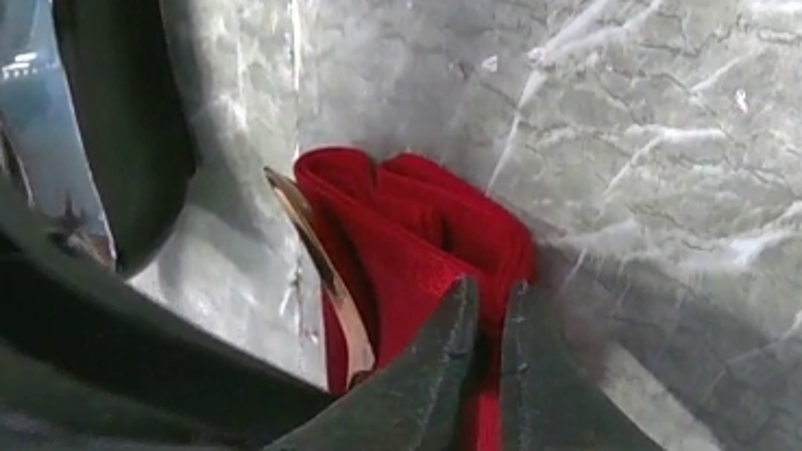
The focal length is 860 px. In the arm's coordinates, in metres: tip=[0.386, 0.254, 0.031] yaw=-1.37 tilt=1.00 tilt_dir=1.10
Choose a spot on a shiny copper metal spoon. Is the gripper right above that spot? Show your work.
Shiny copper metal spoon: at (297, 208)
Where the gripper would land: (561, 280)
Gap right in the image ≈ -0.055 m
Gap up in the image ≈ 0.006 m
Image right, in the arm's axes = (cos(yaw), sin(yaw)) = (cos(-1.37), sin(-1.37)) = (0.199, -0.980)
Image up, in the arm's axes = (-sin(yaw), cos(yaw)) = (0.980, 0.199)
Move = gap right × image right + gap up × image up = -0.055 × (0.199, -0.980) + 0.006 × (0.980, 0.199) = (-0.005, 0.055) m
Target = tip + move = (0.386, 0.254) + (-0.005, 0.055) = (0.381, 0.309) m
Length of the move = √((-0.005)² + 0.055²) = 0.055 m
Lined up (within 0.02 m)? 0.055 ≥ 0.02, so no
